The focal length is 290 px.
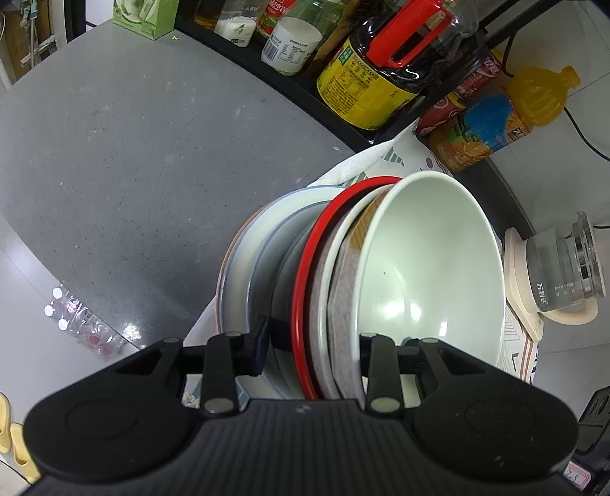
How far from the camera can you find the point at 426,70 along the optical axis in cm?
21.7

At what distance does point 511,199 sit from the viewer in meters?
0.436

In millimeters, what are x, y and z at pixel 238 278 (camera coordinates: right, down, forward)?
(-40, 15, 173)

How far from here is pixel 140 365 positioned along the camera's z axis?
76 millimetres

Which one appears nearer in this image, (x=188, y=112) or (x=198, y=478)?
(x=198, y=478)

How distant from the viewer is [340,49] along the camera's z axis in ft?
0.793

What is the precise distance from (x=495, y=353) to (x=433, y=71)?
0.255 m

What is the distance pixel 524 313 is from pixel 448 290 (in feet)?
1.224

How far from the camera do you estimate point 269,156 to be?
263 millimetres

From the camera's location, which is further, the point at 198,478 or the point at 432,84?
the point at 432,84

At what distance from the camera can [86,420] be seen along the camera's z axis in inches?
1.67

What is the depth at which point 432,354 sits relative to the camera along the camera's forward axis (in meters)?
0.084

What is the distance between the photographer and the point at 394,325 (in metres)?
0.184

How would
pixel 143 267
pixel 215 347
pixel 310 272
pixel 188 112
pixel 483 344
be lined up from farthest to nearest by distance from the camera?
pixel 188 112, pixel 143 267, pixel 483 344, pixel 310 272, pixel 215 347

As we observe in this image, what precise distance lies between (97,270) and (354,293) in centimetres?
19.0

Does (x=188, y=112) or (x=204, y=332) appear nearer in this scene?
(x=204, y=332)

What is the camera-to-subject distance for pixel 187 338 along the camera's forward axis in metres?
0.189

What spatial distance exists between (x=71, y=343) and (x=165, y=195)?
0.142 meters

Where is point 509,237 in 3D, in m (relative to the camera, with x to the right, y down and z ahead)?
(0.387, -0.030, 0.428)

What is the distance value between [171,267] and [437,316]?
0.201 metres

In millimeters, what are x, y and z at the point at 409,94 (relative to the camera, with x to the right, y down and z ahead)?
(109, -162, 241)

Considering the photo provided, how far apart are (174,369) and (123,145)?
21.7cm

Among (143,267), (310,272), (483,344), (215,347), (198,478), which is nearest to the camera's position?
(198,478)
